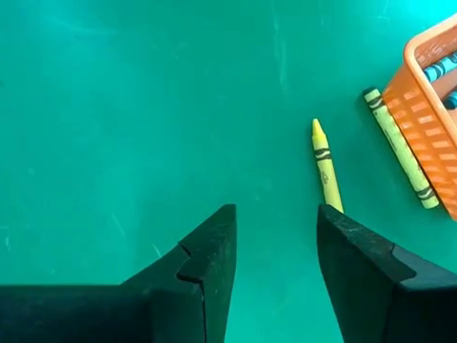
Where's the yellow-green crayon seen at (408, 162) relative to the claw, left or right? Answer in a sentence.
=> Horizontally, the yellow-green crayon seen at (408, 162) is offset from the gripper to the right.
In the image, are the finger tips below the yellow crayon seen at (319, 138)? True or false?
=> True.
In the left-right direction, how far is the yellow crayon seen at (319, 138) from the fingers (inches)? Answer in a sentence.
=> Seen from the wrist camera, the yellow crayon seen at (319, 138) is offset from the fingertips by 1.1 in to the right.
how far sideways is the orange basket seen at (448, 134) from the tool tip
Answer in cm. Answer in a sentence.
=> Lining my fingers up with the orange basket seen at (448, 134) takes a sideways move of 7.3 cm to the right.
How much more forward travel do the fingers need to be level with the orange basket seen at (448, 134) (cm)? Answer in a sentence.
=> The axial distance from the jaws to the orange basket seen at (448, 134) is 3.2 cm.
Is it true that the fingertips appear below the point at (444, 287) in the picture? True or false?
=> False.
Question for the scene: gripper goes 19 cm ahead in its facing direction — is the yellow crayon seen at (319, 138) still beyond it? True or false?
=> false
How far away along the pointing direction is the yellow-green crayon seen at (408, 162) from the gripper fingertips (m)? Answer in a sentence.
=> The fingertips would draw even with the yellow-green crayon seen at (408, 162) after a forward move of 0.074 m.
